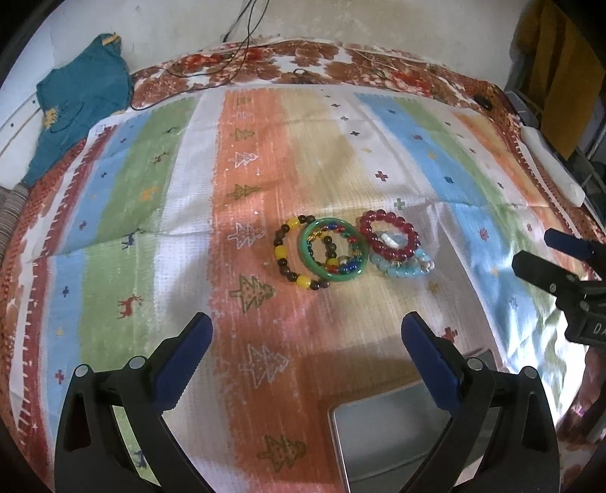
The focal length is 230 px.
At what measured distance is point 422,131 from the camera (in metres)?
0.42

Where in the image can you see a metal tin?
(401, 435)

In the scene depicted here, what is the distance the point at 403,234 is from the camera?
26.3 centimetres

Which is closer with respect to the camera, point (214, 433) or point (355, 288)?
point (214, 433)

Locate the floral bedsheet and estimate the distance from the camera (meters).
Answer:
[341,64], 0.553 meters

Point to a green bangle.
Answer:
[333,250]

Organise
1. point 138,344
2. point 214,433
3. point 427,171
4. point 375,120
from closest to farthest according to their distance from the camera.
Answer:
point 214,433 < point 138,344 < point 427,171 < point 375,120

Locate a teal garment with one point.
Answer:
(81, 99)

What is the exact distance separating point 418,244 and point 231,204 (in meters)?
0.23

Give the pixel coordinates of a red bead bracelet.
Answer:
(389,236)

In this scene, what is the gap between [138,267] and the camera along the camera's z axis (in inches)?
8.17

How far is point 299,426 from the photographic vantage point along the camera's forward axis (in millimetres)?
153

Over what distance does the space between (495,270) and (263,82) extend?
63.2 centimetres

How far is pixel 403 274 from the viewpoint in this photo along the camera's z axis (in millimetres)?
235

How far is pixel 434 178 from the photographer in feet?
1.08

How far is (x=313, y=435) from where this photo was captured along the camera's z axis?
0.490 feet

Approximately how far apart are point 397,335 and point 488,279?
16.6cm

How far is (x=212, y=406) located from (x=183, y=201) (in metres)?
0.23

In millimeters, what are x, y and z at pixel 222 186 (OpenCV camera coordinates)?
(-109, -83, 279)

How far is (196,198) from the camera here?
26.5 cm

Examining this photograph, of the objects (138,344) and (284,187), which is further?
(284,187)

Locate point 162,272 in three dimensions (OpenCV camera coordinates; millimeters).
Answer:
(-151, 24, 209)

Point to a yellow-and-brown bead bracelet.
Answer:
(282, 251)
